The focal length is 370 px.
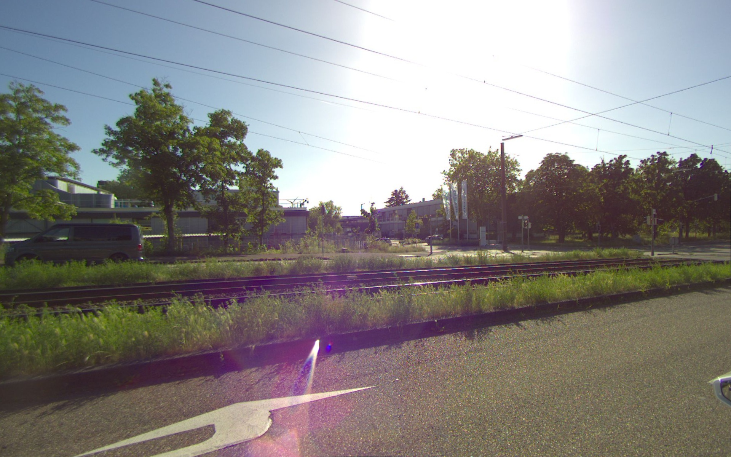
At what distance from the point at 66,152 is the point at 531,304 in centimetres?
2764

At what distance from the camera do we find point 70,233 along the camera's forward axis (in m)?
15.6

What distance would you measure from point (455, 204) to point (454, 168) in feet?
40.8

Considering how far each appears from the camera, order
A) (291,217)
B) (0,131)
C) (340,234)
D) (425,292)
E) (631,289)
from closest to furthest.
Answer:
(425,292) → (631,289) → (0,131) → (340,234) → (291,217)

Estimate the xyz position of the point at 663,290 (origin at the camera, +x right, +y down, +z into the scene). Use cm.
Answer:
(725, 140, 920)

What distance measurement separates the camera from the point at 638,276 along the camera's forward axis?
9.66 meters

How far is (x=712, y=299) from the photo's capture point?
8218 millimetres

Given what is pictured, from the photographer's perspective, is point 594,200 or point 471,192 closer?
point 594,200

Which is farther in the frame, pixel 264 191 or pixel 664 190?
pixel 664 190

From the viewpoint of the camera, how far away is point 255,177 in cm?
2892

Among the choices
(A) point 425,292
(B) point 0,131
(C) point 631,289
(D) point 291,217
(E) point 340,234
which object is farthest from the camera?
(D) point 291,217

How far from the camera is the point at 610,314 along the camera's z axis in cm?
660

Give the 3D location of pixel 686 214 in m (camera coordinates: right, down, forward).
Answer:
(54.95, -2.77, 64.80)

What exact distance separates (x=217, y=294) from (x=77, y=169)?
2175cm

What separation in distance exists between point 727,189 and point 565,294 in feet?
282

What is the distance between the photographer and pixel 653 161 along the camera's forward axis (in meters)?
58.2

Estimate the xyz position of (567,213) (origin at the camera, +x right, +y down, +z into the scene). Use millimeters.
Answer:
(26949, -2295, 50765)

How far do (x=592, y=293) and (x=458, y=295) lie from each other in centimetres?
351

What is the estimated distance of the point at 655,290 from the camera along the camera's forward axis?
9206 mm

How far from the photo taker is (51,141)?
78.0ft

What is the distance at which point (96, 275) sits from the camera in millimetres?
10231

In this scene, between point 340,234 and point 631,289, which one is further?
point 340,234

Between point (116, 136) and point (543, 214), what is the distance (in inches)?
1906
